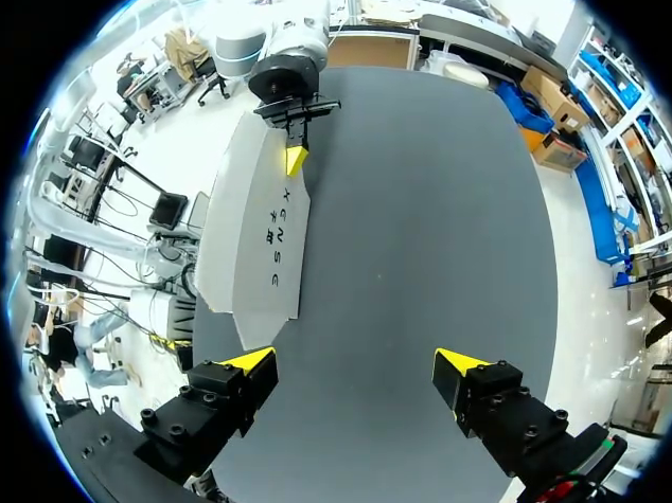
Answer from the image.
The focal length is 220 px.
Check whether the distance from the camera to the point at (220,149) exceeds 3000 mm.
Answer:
no
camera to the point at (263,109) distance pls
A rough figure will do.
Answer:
Depth: 254 mm.
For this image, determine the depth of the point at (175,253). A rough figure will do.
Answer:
Somewhere near 1046 mm.
